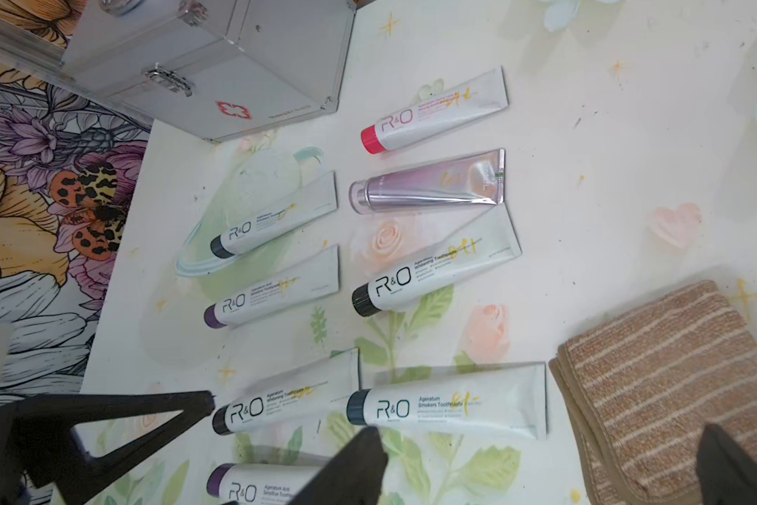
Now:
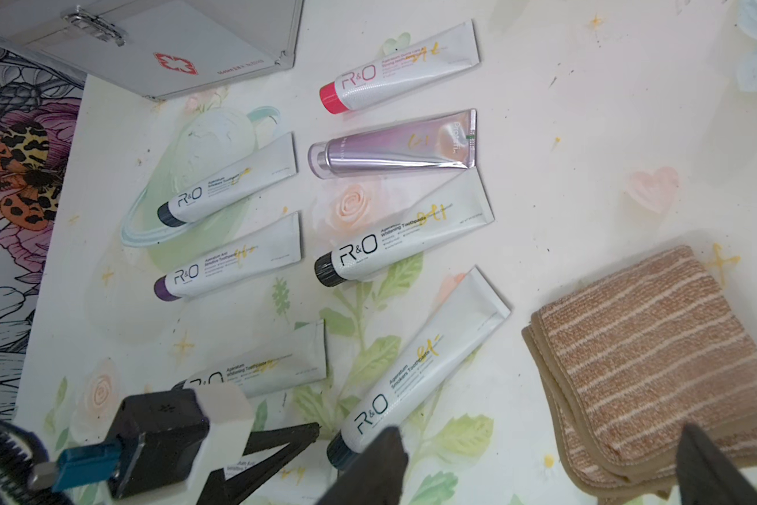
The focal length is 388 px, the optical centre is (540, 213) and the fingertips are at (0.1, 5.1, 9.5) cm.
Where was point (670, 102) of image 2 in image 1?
[691, 141]
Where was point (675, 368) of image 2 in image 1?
[702, 403]
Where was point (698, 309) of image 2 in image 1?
[724, 344]
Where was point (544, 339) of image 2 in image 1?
[571, 371]
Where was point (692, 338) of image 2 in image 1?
[718, 373]
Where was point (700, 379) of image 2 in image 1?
[728, 415]
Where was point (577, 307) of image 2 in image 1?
[603, 340]
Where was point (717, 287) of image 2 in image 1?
[742, 322]
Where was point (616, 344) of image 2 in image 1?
[642, 378]
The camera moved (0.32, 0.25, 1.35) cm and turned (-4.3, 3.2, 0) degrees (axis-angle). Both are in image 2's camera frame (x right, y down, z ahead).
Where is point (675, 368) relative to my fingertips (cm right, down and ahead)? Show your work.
Match in image 1: (702, 403)
Lens distortion: small
With the camera's turn undone = (702, 403) rotated by (4.3, -3.2, 0) degrees = (672, 365)
Parallax in x = 672 − 675 = -3 px, too small to triangulate
Depth by eye ≈ 24.2 cm
Right of the camera ≈ 8.4 cm
Down from the camera ≈ 9.0 cm
Offset = (right, down, depth) − fingertips = (8.4, 9.0, 24.2) − (0.1, 5.1, 9.5) = (8.3, 3.9, 14.7) cm
If I closed now, would that point be between the fingertips? no
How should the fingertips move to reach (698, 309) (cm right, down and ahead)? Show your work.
Match in image 1: (724, 344)
Lens distortion: small
With the camera's turn undone = (724, 344) rotated by (4.3, -3.2, 0) degrees = (694, 310)
Parallax in x = 694 − 698 = -4 px, too small to triangulate
Depth by eye ≈ 23.7 cm
Right of the camera ≈ 9.6 cm
Down from the camera ≈ 5.4 cm
Offset = (right, down, depth) − fingertips = (9.6, 5.4, 23.7) − (0.1, 5.1, 9.5) = (9.5, 0.3, 14.2) cm
If I closed now, would that point be between the fingertips? no
